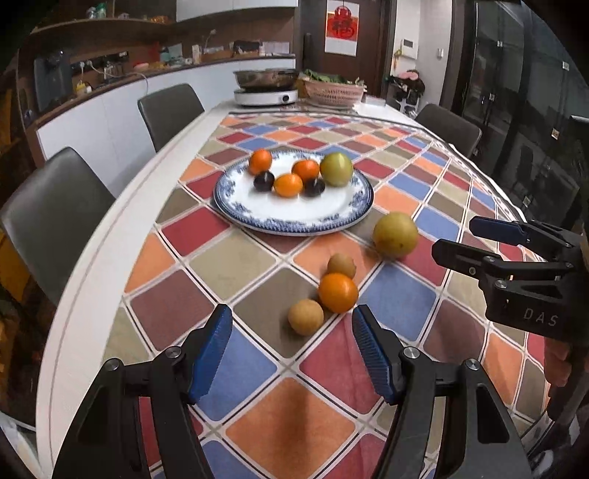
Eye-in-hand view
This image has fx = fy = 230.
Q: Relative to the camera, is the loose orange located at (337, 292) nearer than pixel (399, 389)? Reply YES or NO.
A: NO
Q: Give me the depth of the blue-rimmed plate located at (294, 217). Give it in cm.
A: 26.4 cm
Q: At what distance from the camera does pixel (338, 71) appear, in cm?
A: 176.8 cm
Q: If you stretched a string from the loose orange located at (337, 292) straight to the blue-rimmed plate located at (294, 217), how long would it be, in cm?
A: 12.0 cm
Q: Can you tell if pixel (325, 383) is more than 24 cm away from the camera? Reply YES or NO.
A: NO
